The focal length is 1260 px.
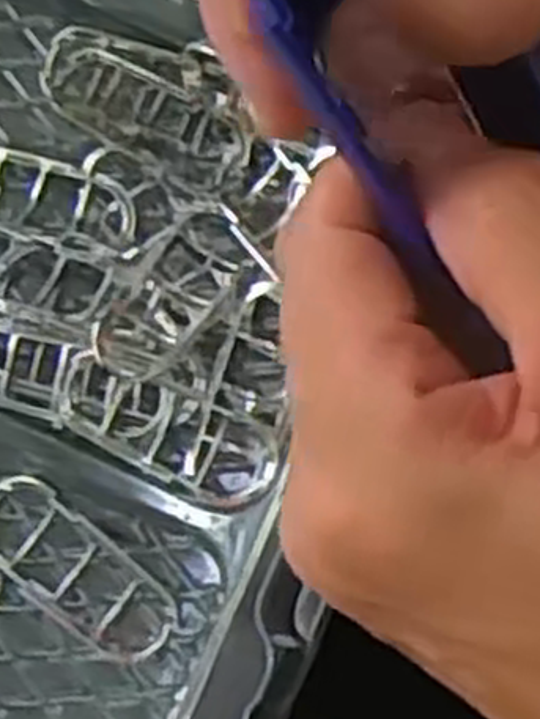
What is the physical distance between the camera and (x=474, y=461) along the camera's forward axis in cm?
19.1

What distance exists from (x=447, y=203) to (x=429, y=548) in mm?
55

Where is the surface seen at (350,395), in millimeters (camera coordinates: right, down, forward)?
(12, 5, 196)

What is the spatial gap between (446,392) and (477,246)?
0.077 ft

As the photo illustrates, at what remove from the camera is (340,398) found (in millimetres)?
197

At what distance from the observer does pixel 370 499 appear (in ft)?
0.633

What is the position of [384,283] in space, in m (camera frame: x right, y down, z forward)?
(0.019, -0.013, 0.210)

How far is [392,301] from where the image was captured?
8.19 inches

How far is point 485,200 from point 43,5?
161mm

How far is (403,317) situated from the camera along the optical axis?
20.6cm

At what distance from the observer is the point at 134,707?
29.0cm

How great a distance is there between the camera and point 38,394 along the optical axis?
0.298 meters

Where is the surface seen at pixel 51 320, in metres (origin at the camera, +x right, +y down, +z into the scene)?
(-0.051, -0.009, 0.296)

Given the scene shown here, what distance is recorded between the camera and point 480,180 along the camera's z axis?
0.202 meters

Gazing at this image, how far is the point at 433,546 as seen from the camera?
0.622ft
